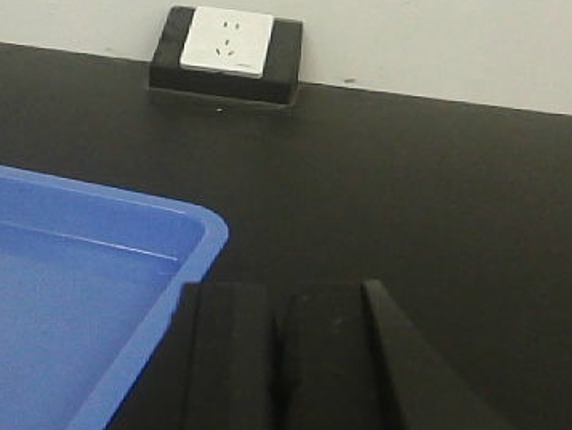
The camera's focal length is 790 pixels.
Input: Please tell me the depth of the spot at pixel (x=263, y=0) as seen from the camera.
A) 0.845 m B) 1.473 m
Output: A
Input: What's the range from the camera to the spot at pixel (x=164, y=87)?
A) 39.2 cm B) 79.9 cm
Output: B
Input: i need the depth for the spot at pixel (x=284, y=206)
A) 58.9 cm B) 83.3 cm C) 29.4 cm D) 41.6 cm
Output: A
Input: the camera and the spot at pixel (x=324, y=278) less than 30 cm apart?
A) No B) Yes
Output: A
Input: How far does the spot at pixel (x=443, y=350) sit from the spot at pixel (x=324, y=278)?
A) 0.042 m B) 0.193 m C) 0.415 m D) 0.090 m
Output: D
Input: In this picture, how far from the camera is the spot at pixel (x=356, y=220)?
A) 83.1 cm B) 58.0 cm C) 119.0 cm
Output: B
